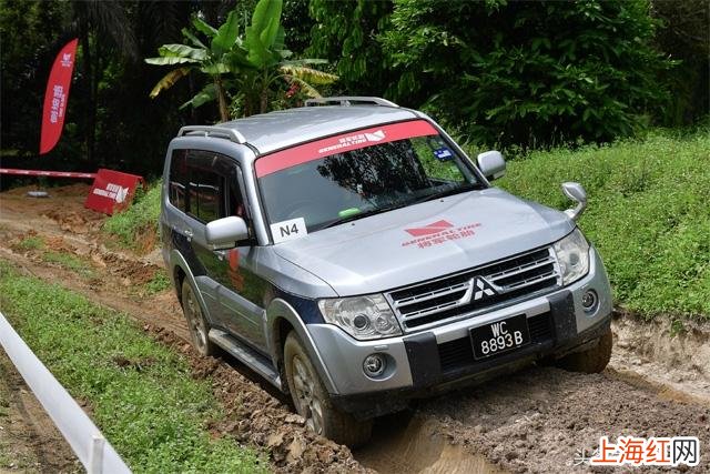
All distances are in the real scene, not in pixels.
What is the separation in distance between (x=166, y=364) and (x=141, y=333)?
1.39 m

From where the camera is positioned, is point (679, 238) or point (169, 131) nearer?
point (679, 238)

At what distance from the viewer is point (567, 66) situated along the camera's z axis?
12812 millimetres

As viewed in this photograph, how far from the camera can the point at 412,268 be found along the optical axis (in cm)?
573

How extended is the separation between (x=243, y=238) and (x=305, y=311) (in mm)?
997

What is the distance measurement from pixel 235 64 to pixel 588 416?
13.3 m

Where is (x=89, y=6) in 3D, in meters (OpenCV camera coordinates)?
(-6.87, -5.97, 24.56)

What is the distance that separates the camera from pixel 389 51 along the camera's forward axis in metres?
14.4

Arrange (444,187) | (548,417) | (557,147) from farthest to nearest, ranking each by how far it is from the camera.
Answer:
(557,147)
(444,187)
(548,417)

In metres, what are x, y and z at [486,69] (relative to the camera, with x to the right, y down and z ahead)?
(1.83, -2.33, 13.19)

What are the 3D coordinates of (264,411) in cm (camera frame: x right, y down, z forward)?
(-64, 123, 671)

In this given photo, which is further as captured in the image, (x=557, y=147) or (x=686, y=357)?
(x=557, y=147)

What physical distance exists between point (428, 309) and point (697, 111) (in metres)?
18.1

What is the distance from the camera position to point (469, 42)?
530 inches

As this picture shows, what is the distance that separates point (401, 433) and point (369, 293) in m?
1.14

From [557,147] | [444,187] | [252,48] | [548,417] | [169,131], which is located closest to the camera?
[548,417]

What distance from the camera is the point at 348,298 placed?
567 cm

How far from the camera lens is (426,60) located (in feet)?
45.2

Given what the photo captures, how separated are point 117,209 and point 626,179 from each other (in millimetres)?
13755

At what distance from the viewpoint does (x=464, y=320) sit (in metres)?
5.71

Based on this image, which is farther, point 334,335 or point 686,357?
point 686,357

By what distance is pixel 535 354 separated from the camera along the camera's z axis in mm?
5895

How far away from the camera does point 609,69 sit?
12734 mm
